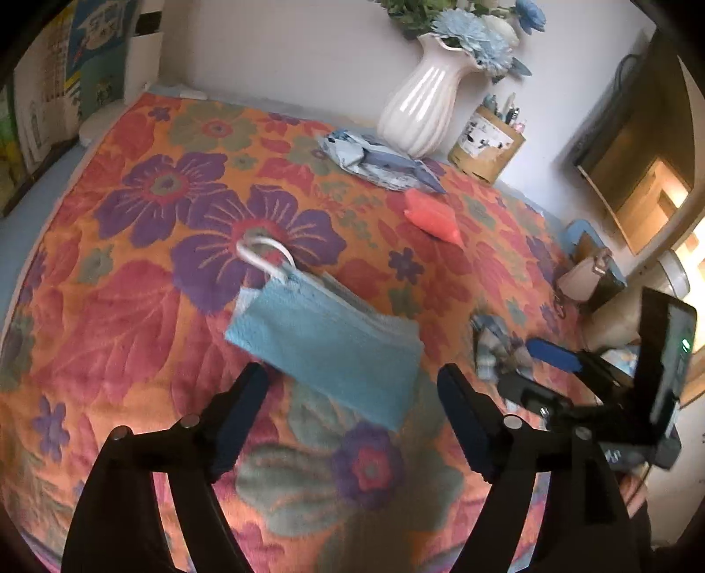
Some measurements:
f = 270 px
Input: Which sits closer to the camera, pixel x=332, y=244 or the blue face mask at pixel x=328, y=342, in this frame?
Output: The blue face mask at pixel x=328, y=342
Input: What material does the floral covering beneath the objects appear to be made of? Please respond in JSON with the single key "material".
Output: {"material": "fabric"}
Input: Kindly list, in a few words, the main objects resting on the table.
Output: Face mask, vase of flowers, pen holder, red object
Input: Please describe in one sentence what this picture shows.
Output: A pair of black gripper fingers is positioned over a table with a colourful floral covering, on which a light blue face mask lies near the centre and a vase of flowers stands at the back.
